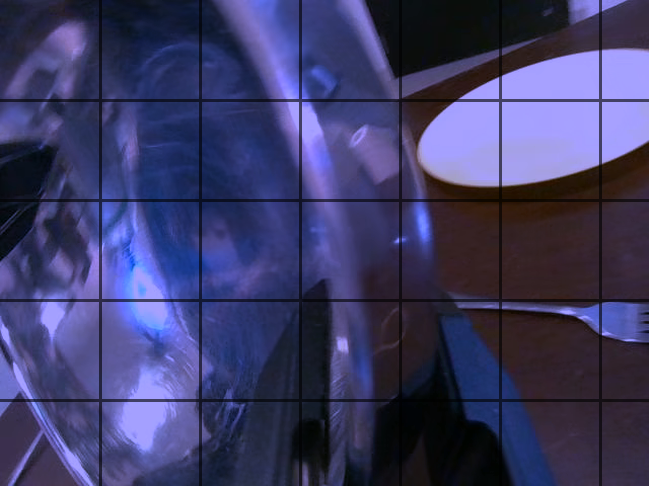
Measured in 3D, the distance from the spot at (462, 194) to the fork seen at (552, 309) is 128 mm.
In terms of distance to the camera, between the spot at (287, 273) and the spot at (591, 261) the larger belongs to the spot at (591, 261).
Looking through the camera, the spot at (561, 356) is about 182 mm away.
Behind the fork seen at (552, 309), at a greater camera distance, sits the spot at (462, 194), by 108 mm.
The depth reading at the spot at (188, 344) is 156 mm.
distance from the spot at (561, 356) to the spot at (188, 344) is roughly 162 mm
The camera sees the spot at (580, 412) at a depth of 161 mm.
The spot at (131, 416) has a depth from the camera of 157 mm.
